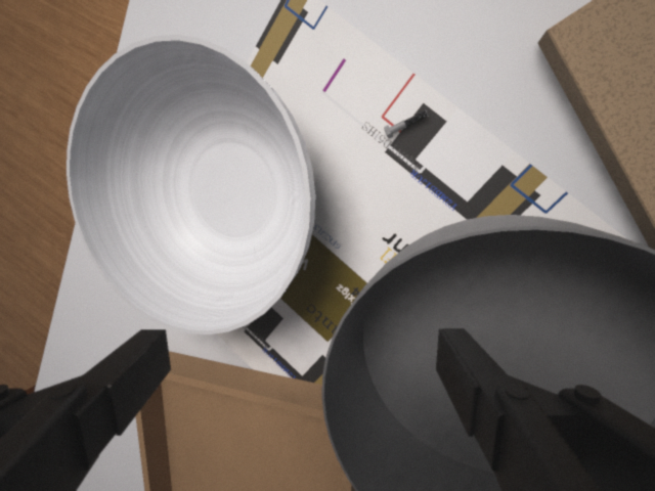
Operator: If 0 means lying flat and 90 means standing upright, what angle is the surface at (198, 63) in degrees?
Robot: 68°.
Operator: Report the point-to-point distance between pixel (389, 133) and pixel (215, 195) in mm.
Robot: 152 millimeters.
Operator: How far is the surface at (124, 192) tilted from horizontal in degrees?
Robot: 58°.
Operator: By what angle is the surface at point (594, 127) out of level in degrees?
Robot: 89°.
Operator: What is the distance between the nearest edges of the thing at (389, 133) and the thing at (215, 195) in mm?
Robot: 56 millimeters.
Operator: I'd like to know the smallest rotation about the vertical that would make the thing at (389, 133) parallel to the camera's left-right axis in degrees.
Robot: 25°.
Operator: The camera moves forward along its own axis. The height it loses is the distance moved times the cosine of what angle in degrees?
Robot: 22°.
